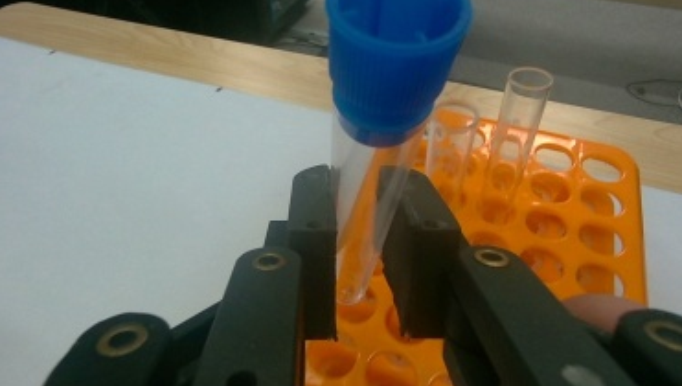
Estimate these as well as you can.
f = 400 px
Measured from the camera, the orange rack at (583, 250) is 0.174 metres away.
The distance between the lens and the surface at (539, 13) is 1.790 metres.
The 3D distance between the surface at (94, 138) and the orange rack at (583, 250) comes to 0.330 metres.
